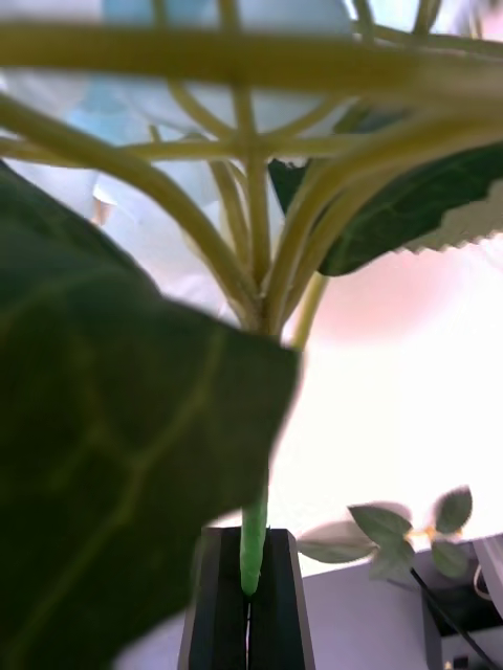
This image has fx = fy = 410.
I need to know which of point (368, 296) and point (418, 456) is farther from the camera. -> point (418, 456)
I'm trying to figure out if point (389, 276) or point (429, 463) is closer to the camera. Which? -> point (389, 276)
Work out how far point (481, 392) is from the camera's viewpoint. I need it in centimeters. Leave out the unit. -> 30.9
